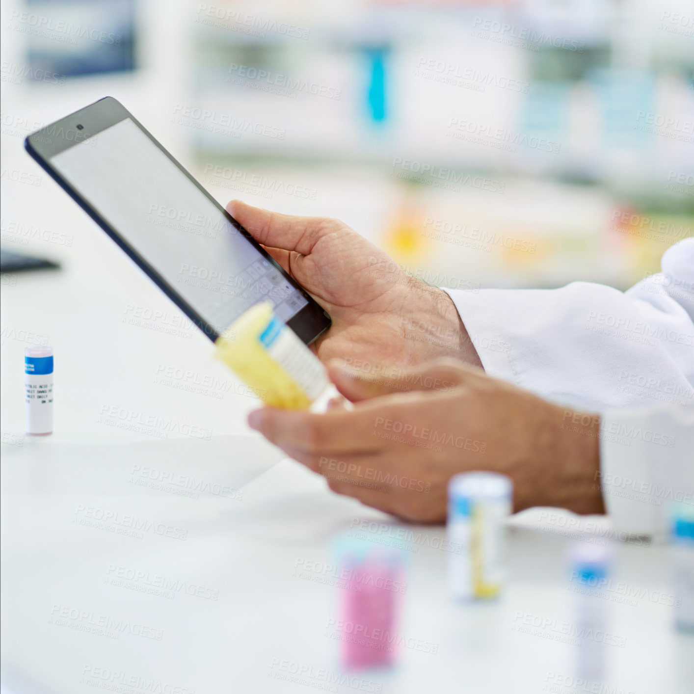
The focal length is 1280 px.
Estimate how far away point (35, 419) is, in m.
0.739
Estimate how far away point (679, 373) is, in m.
0.723
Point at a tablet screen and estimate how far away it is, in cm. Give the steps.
Location: (175, 226)
Edges: (81, 143), (287, 320)
Size in the image = √((287 - 81)² + (320 - 143)²) = 272 px
True size ≈ 15.4 cm
Distance from the camera = focal length · true size / size in the image = 1280 · 15.4 / 272 = 72.5 cm
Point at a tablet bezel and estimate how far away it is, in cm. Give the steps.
Location: (107, 119)
Edges: (51, 123), (311, 340)
Size in the image = √((311 - 51)² + (340 - 123)²) = 339 px
True size ≈ 18.9 cm
Distance from the camera = focal length · true size / size in the image = 1280 · 18.9 / 339 = 71.4 cm
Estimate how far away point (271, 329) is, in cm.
60.3
